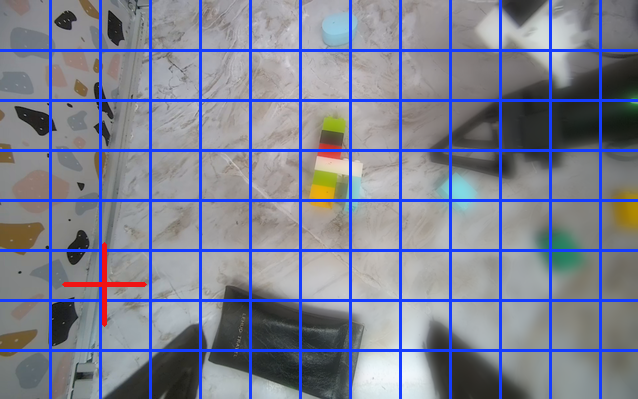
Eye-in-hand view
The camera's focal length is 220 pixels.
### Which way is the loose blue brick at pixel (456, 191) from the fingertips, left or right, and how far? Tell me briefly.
I'd say 19.7 cm to the right.

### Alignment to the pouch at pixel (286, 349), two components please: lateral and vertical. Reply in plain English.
3.5 cm to the left and 17.4 cm down to line up with the pouch at pixel (286, 349).

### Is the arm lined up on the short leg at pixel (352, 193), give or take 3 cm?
no

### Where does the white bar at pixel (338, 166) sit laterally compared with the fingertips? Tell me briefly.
That's 3.1 cm to the right.

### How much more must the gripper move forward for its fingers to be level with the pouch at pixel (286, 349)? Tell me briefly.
10.5 cm or so.

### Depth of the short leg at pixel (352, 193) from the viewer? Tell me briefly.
Roughly 30.0 cm.

